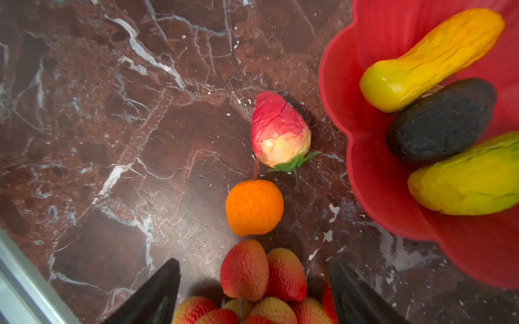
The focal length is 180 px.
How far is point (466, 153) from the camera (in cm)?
13.8
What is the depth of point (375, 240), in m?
0.175
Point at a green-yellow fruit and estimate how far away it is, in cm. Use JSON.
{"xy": [469, 185], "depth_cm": 12.9}
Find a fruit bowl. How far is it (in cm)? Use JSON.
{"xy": [363, 124], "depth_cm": 17.8}
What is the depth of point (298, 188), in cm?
18.3
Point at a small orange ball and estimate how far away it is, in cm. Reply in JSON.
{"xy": [255, 206], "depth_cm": 13.8}
